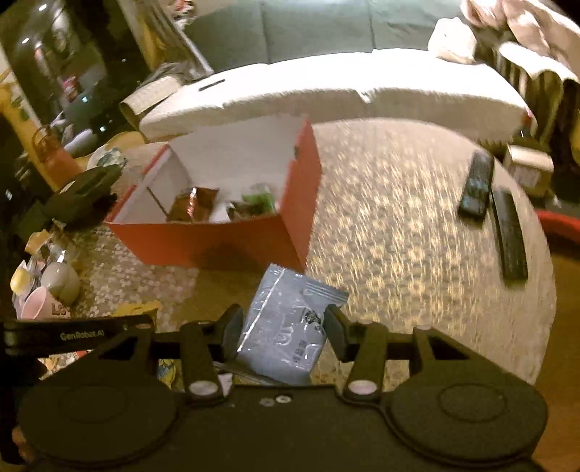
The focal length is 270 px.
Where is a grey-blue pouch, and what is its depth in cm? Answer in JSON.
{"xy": [286, 327], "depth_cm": 13.4}
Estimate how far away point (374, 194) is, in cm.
37.2
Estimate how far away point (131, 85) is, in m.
1.651
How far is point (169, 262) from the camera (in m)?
0.377
